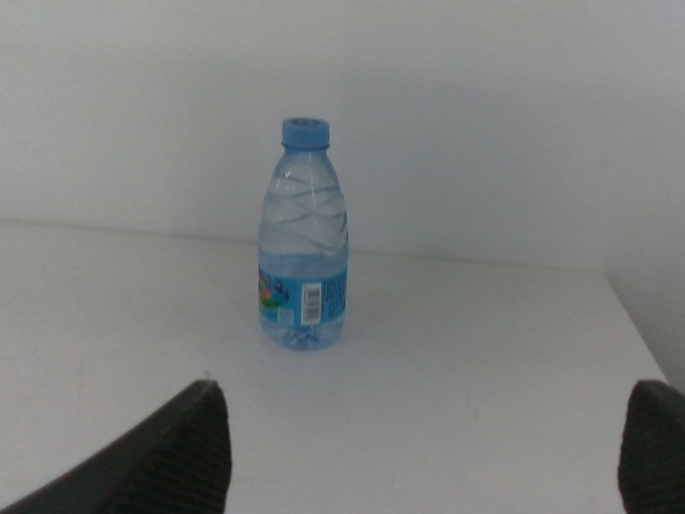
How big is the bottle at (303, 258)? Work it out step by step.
Real size ≈ 16.7 cm
Endpoints: (303, 119), (303, 349)
Apparent size = 349 − 119 = 230 px
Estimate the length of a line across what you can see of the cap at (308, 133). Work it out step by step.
Real size ≈ 3.0 cm
Endpoints: (283, 133), (328, 133)
Apparent size = 328 − 283 = 45 px
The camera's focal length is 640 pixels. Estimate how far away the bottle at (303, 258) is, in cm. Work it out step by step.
Distance = focal length × real size / apparent size = 640 × 16.7 / 230 = 46.5 cm
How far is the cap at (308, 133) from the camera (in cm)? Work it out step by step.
Distance = focal length × real size / apparent size = 640 × 3.0 / 45 = 42.7 cm
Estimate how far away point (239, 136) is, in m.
0.616
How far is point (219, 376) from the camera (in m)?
0.443
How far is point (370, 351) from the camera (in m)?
0.489
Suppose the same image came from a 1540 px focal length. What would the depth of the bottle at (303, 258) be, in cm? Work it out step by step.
Distance = focal length × real size / apparent size = 1540 × 16.7 / 230 = 111.8 cm
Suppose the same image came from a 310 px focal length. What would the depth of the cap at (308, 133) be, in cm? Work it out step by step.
Distance = focal length × real size / apparent size = 310 × 3.0 / 45 = 20.7 cm
